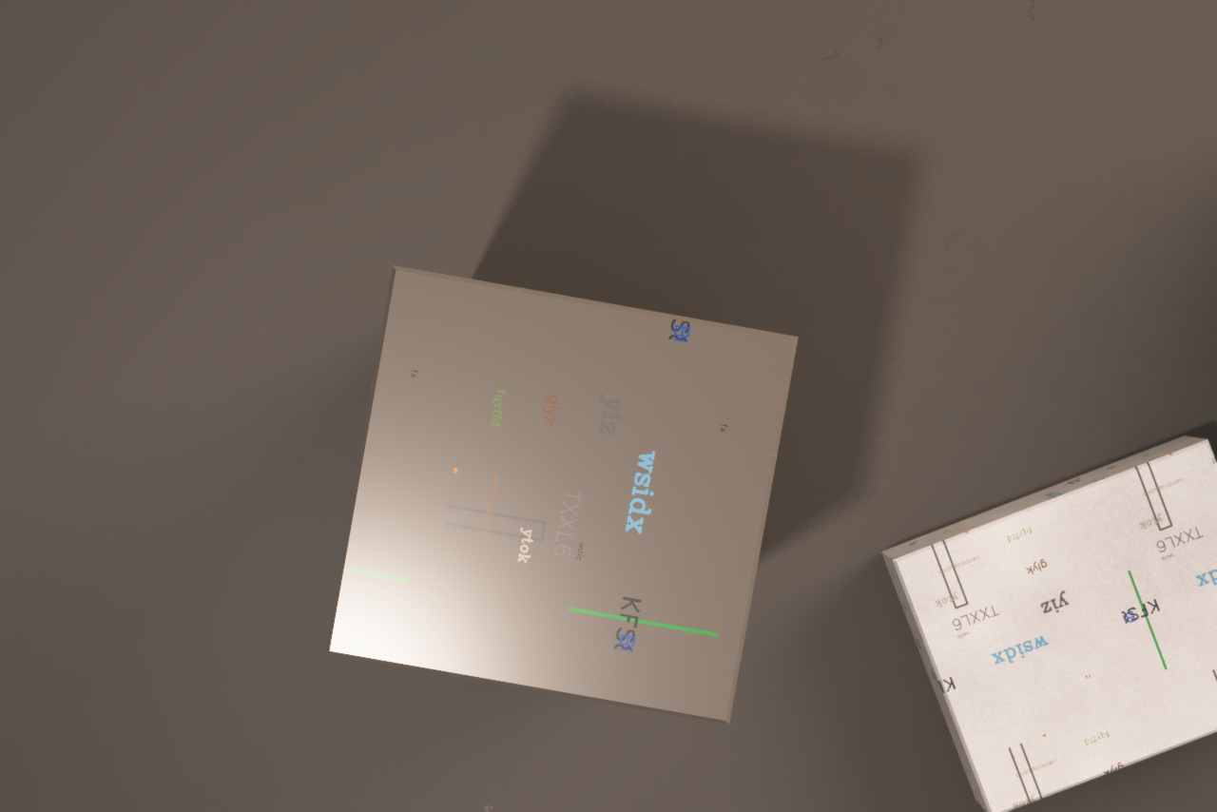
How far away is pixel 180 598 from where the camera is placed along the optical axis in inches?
25.39

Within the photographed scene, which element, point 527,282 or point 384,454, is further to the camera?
point 527,282

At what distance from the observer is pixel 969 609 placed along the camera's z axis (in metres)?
0.618

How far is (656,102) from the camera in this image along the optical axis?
2.106ft

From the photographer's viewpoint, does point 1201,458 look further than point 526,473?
Yes

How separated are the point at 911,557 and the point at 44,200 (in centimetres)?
24.3

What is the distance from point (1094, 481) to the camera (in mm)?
619

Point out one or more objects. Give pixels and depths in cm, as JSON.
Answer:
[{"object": "box", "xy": [561, 494], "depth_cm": 43.3}]

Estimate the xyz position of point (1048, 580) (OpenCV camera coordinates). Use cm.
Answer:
(11.0, 4.4, 61.8)

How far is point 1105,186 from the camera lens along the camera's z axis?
642 millimetres

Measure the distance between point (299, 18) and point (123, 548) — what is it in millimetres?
146

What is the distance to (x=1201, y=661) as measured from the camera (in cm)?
61.8

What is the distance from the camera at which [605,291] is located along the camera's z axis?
643mm

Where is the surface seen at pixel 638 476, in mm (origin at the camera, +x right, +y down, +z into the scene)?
(5, 12, 433)

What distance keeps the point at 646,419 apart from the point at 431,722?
0.233 m

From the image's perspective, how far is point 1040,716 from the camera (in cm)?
61.8
